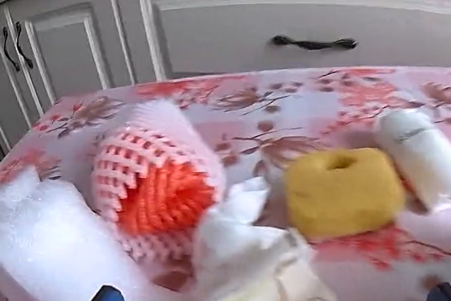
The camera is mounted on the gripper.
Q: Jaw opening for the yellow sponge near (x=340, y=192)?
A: Roughly 7.0 cm.
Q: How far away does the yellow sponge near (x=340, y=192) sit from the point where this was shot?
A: The depth is 21.8 cm.
